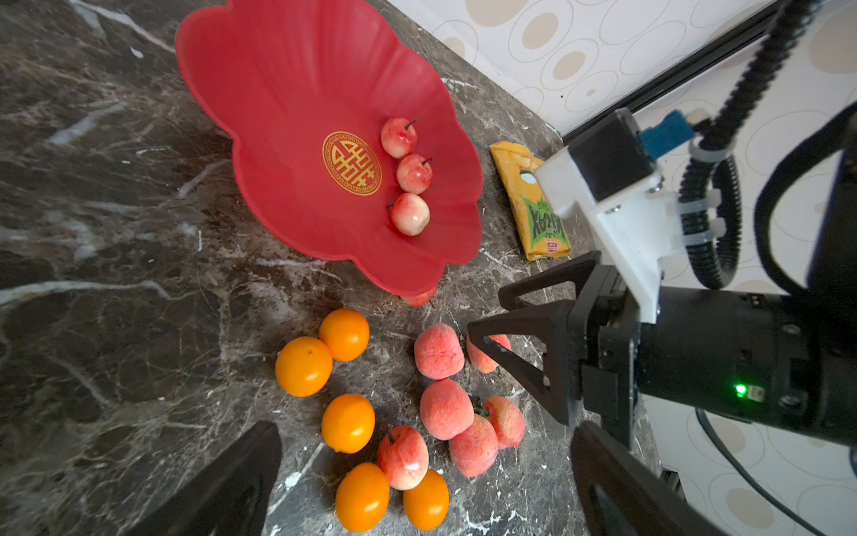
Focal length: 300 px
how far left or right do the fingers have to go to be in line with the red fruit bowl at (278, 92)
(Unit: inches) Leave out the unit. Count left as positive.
4.5
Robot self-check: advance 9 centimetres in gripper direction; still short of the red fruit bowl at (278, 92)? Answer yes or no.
yes
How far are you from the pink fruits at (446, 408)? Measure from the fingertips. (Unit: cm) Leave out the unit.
14.1
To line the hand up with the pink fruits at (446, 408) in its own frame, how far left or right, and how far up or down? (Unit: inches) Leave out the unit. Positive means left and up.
-0.7, -4.1
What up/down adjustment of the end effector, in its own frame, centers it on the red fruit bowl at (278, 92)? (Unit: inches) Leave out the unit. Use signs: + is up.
3.8
